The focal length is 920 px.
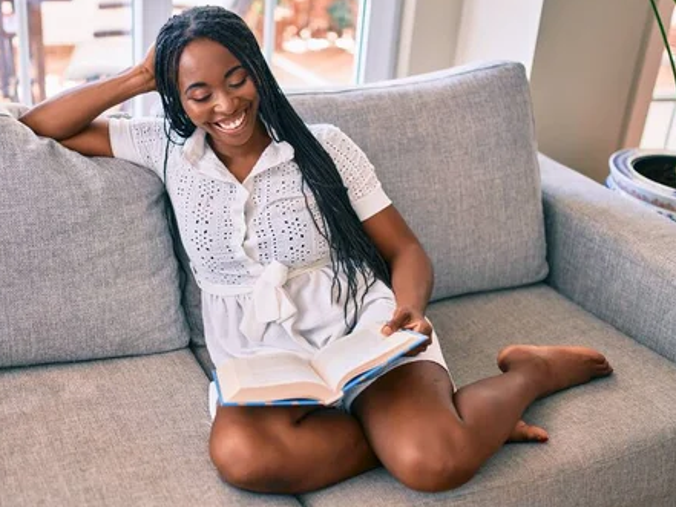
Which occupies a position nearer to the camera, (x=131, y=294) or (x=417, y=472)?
(x=417, y=472)

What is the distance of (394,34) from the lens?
2753 mm

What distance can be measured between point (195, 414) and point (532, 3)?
1.56 metres

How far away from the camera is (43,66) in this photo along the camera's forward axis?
238 cm

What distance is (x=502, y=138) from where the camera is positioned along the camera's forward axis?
2086mm

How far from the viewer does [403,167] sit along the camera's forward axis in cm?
197

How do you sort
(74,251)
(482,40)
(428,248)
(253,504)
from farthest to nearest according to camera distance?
(482,40) > (428,248) > (74,251) > (253,504)

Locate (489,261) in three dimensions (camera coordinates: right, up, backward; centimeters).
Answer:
(34, -2, -207)

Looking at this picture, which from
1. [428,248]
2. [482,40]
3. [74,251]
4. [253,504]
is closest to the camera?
[253,504]

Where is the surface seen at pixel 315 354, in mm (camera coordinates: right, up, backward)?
(-40, -175, -1594)

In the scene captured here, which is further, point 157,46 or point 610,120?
point 610,120

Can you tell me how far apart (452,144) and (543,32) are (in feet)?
2.43

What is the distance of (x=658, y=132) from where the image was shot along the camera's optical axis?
131 inches

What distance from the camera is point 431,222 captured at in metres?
2.00

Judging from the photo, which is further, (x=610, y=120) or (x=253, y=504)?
(x=610, y=120)

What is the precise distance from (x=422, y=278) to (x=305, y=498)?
19.1 inches

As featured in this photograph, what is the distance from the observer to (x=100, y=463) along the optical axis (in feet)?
4.70

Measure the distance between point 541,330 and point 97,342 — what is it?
91 centimetres

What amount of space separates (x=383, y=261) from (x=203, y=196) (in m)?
0.38

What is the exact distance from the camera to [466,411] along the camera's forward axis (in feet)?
5.09

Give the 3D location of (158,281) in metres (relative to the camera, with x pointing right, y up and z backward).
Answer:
(-0.34, -0.05, -1.75)

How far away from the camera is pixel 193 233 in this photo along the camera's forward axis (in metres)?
1.67

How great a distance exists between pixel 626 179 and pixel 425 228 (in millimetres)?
730
